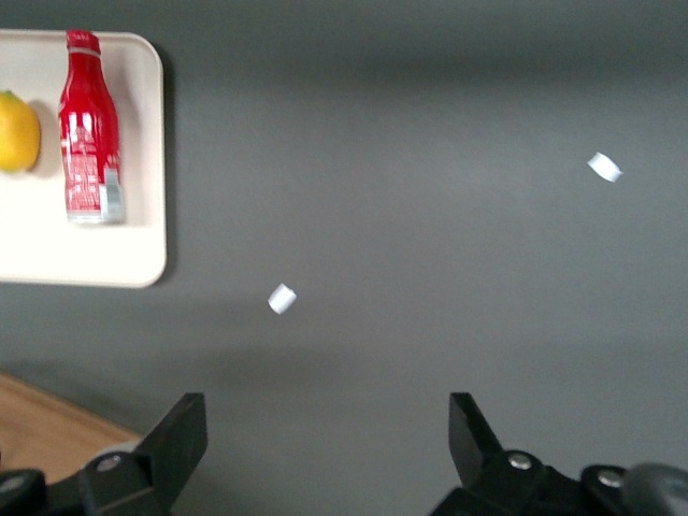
Q1. What does the bottle measure lengthwise? Roughly is fine.
A1. I'd put the bottle at 19 centimetres.

Q2. Can you estimate how far the bottle at (89,128) is from the tray at (129,247)? Roughly is fine.
A2. The distance is about 13 centimetres.

